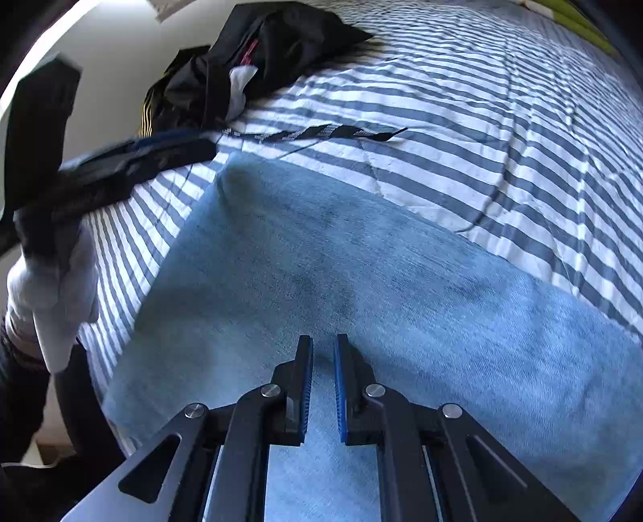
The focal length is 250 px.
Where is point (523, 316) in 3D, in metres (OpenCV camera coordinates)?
(0.096, 0.019, 0.089)

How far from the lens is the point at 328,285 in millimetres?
127

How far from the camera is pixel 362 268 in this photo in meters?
0.12

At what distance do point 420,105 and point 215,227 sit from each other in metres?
0.18

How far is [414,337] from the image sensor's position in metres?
0.11

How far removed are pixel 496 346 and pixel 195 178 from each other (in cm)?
28.1

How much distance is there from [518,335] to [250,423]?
0.12m

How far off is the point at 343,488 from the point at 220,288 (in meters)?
0.14

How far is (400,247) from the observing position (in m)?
0.12

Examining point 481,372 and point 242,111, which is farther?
point 242,111

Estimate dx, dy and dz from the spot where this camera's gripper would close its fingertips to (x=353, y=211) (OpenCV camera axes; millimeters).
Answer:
(16, -73, 3)

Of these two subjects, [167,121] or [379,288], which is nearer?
[379,288]

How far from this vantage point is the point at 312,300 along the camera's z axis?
0.13 metres

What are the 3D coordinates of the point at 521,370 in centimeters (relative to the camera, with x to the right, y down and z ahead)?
(9.6, 4.4, 8.4)

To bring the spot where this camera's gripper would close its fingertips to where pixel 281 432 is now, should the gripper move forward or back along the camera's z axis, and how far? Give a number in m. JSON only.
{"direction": "back", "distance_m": 0.066}

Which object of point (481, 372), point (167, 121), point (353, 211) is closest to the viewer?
point (481, 372)

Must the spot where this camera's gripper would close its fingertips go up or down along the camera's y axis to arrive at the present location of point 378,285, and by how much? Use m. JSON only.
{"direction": "up", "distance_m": 0.033}

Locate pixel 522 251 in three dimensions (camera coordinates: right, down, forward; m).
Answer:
(0.113, -0.014, 0.105)

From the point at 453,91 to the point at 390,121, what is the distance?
0.07m

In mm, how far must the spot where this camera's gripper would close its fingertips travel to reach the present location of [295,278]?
40

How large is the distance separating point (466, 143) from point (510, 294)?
10.7cm

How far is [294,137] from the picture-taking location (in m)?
0.18

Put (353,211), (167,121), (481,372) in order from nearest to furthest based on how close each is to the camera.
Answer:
(481,372), (353,211), (167,121)

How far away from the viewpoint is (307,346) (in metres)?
0.10

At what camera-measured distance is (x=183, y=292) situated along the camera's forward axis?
0.532 feet

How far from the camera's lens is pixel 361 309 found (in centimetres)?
11.9

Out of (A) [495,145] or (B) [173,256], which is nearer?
(A) [495,145]
